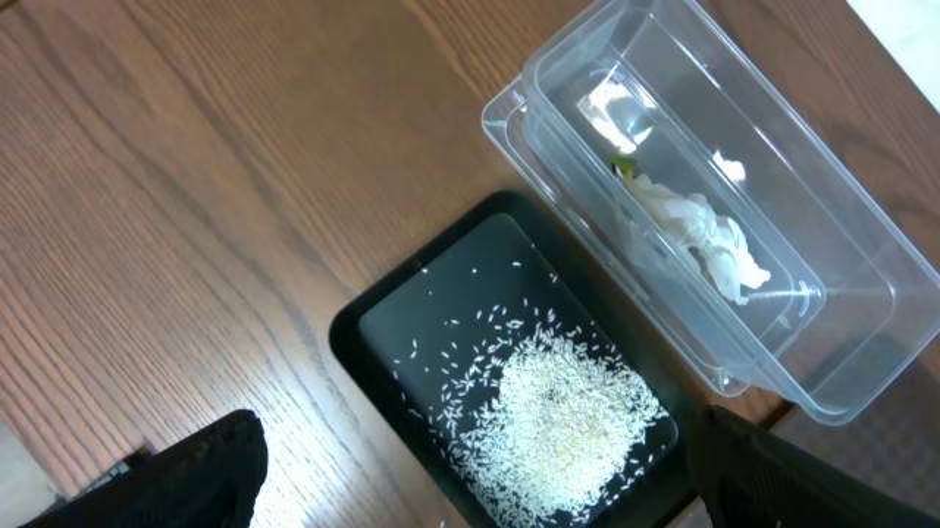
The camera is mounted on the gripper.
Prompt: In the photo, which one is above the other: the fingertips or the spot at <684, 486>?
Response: The fingertips

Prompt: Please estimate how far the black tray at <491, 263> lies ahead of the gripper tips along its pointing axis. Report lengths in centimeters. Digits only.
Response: 28.9

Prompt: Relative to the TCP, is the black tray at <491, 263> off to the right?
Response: Yep

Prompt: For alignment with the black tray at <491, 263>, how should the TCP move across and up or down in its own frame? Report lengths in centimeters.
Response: right 1.5, down 10.2

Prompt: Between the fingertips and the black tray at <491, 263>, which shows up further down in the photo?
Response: The fingertips

